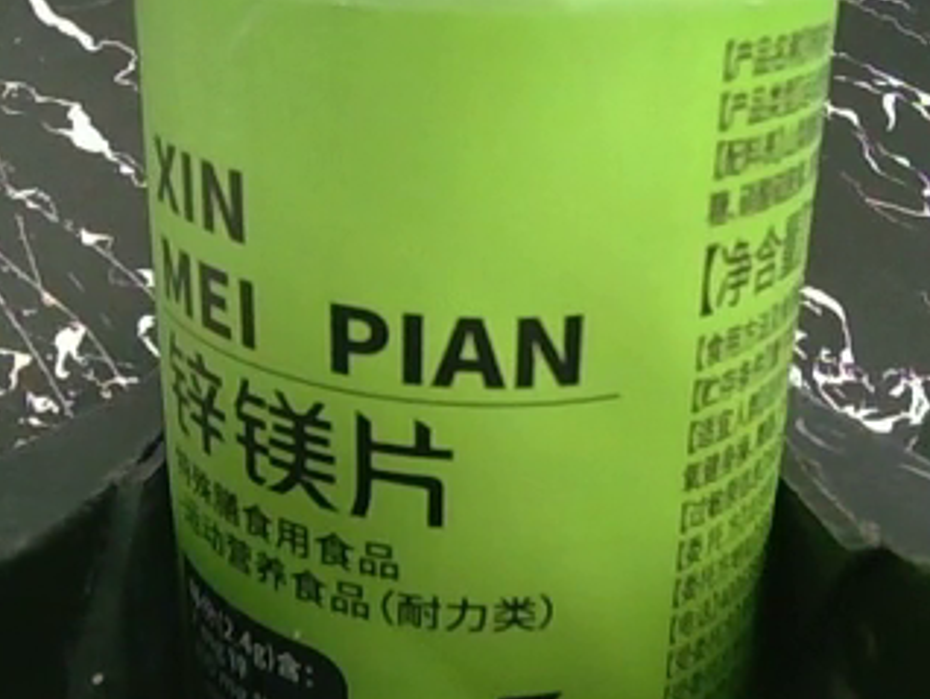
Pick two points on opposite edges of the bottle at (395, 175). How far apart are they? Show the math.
Real size ≈ 4.6 cm
Edge pixels: (147, 175), (814, 175)
Apparent size = 814 - 147 = 667 px
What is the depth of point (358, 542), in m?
0.074
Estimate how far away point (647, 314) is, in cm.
7.0
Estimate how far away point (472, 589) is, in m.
0.074
